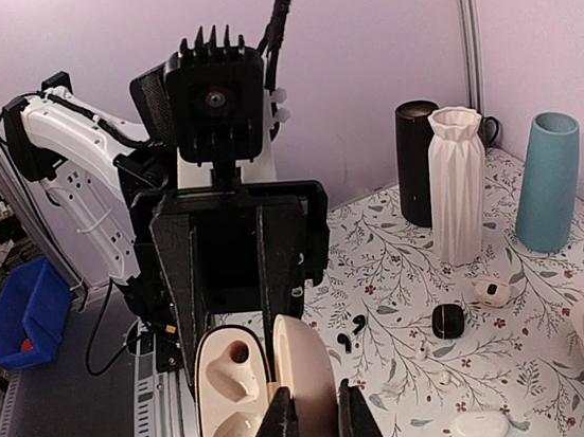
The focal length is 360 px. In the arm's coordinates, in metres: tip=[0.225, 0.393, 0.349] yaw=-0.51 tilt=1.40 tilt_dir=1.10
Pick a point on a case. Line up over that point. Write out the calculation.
Case: at (233, 387)
Where the gripper would land: (318, 401)
Offset right in the image ≈ -0.027 m
Offset up in the image ≈ 0.008 m
Image right, in the arm's axes = (cos(yaw), sin(yaw)) = (cos(-0.51), sin(-0.51)) = (0.873, -0.488)
Image up, in the arm's axes = (-sin(yaw), cos(yaw)) = (0.488, 0.873)
Move = offset right × image right + offset up × image up = -0.027 × (0.873, -0.488) + 0.008 × (0.488, 0.873) = (-0.020, 0.020) m
Target = tip + move = (0.225, 0.393) + (-0.020, 0.020) = (0.205, 0.413) m
Distance to move = √((-0.020)² + 0.020²) = 0.028 m
Lined up already (within 0.02 m)? 0.028 ≥ 0.02, so no
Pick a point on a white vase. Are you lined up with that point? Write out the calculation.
White vase: at (455, 150)
Where the gripper would land: (318, 401)
Offset right in the image ≈ 0.156 m
Offset up in the image ≈ 0.353 m
Image right, in the arm's axes = (cos(yaw), sin(yaw)) = (cos(-0.51), sin(-0.51)) = (0.873, -0.488)
Image up, in the arm's axes = (-sin(yaw), cos(yaw)) = (0.488, 0.873)
Move = offset right × image right + offset up × image up = 0.156 × (0.873, -0.488) + 0.353 × (0.488, 0.873) = (0.308, 0.232) m
Target = tip + move = (0.225, 0.393) + (0.308, 0.232) = (0.533, 0.625) m
Distance to move = √(0.308² + 0.232²) = 0.386 m
Lined up (within 0.02 m)? 0.386 ≥ 0.02, so no
